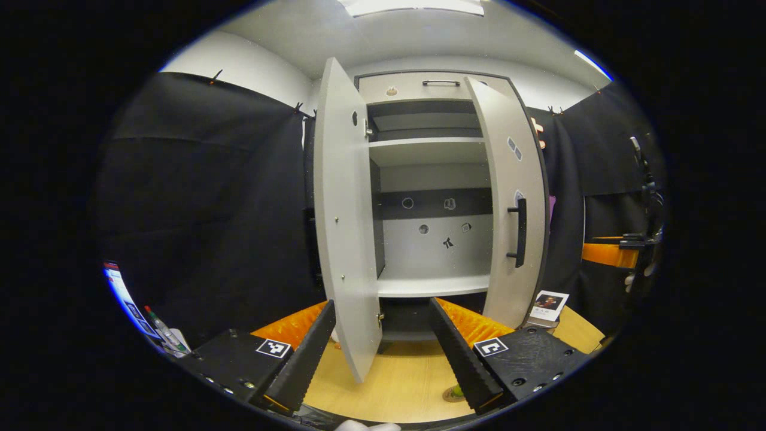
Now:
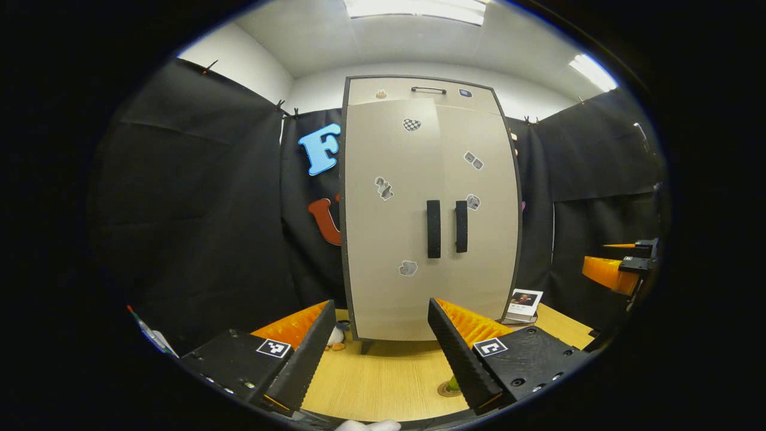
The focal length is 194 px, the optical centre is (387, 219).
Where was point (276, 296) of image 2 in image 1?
[302, 294]
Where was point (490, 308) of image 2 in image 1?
[513, 312]
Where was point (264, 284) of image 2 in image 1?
[290, 283]
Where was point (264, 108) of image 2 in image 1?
[282, 111]
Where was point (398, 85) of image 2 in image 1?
[409, 81]
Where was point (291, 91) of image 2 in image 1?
[310, 92]
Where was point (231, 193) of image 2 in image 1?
[254, 196]
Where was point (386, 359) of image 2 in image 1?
[404, 360]
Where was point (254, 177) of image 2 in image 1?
[278, 179]
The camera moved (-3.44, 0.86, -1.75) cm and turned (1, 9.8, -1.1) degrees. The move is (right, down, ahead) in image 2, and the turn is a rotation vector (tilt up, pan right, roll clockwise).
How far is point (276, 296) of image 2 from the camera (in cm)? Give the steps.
Same point in image 1: (302, 294)
Lens distortion: too large to triangulate
Depth by eye: about 85.9 cm
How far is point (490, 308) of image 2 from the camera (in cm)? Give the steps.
Same point in image 1: (513, 312)
Lens distortion: too large to triangulate
Depth by eye: about 48.1 cm
